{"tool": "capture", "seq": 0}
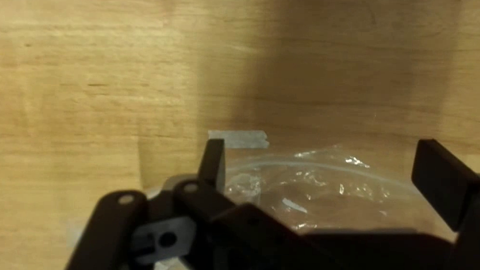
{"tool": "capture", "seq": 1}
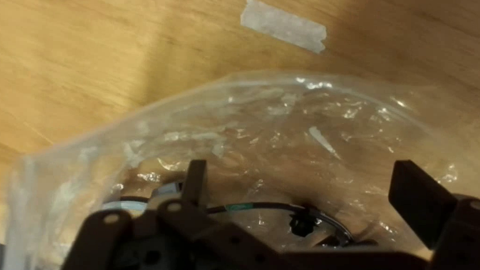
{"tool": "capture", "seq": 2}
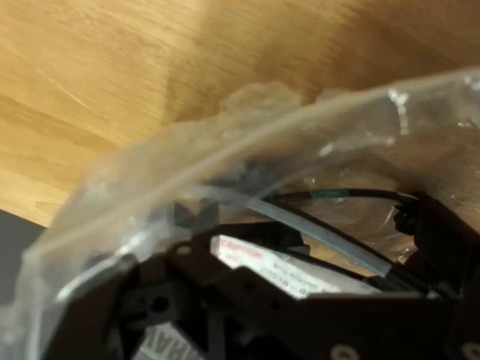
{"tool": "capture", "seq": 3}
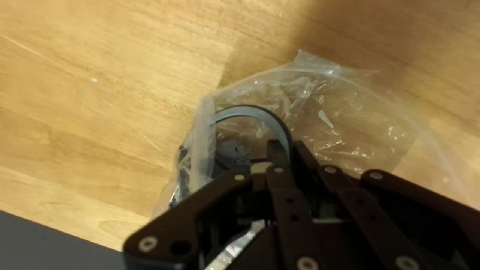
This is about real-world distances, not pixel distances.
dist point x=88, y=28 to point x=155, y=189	0.175 metres.
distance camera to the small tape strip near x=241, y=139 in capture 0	0.242 metres.
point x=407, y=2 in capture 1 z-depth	0.146 metres.
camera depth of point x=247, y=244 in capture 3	0.087 metres.
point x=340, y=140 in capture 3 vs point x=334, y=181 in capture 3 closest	Point x=334, y=181 in capture 3.
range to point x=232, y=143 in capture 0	0.243 metres.
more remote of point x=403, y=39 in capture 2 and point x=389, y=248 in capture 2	Point x=389, y=248 in capture 2.
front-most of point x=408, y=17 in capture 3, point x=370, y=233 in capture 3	Point x=370, y=233 in capture 3.
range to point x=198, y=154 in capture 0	0.248 metres.
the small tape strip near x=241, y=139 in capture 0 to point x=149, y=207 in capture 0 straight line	0.134 metres.
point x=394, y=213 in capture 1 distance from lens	0.209 metres.
